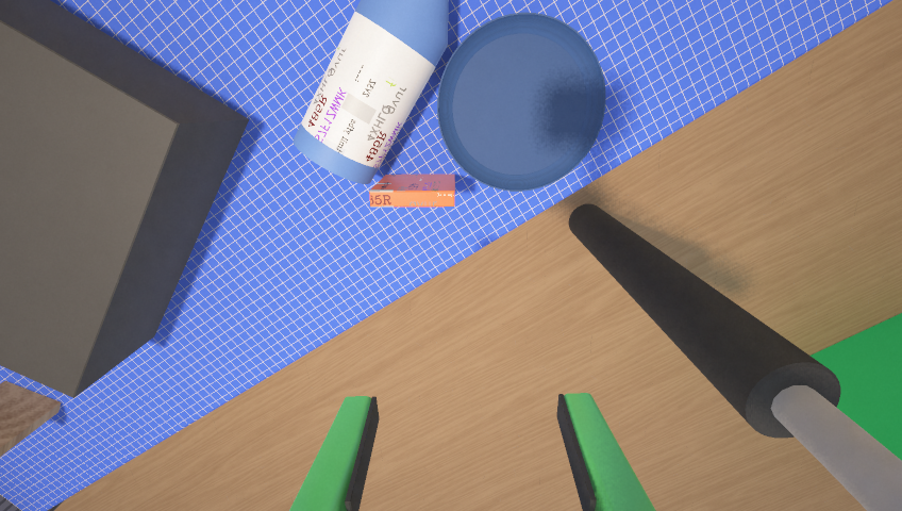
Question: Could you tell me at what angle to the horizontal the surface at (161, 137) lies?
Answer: 0 degrees

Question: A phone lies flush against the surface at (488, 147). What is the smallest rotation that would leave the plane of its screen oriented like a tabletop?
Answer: 0 degrees

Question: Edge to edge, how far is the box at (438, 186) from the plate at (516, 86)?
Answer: 0.3 inches

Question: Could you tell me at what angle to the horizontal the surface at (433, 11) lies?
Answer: 47 degrees

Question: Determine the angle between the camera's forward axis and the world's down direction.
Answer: 20 degrees

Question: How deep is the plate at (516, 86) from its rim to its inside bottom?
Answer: 0.4 inches

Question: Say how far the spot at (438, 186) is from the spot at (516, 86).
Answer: 4.3 inches

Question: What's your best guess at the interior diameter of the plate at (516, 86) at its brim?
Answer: 5.1 inches

